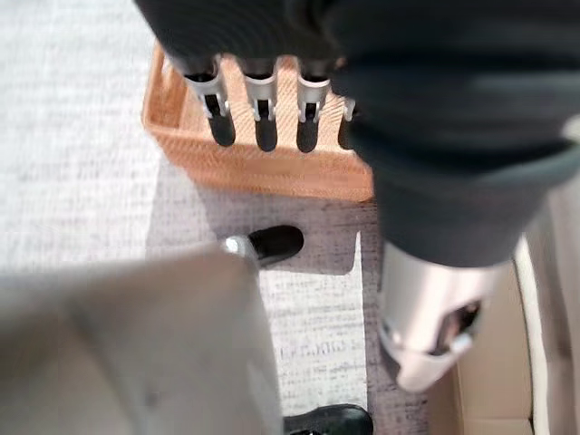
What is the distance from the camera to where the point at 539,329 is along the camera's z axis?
323 mm

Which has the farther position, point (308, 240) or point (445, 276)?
point (308, 240)

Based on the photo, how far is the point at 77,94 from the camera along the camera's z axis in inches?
24.02

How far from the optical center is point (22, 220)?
558 mm

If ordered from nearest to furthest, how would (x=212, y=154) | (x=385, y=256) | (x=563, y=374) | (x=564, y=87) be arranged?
(x=564, y=87) → (x=385, y=256) → (x=563, y=374) → (x=212, y=154)

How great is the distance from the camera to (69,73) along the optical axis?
617 millimetres

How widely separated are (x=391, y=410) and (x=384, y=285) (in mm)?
571

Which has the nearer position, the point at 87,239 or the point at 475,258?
the point at 475,258

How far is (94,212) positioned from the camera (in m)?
0.57

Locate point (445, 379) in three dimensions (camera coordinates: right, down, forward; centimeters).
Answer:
(19.8, 19.2, 37.4)

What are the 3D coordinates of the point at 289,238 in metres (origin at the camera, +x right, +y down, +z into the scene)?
(-0.011, 0.010, 0.562)

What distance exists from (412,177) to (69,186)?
709 mm

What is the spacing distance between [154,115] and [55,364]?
325mm

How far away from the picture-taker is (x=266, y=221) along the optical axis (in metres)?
0.59

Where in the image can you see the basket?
(273, 173)

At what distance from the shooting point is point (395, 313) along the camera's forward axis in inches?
4.72

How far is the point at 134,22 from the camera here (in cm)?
64.9

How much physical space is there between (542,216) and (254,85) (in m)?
0.38
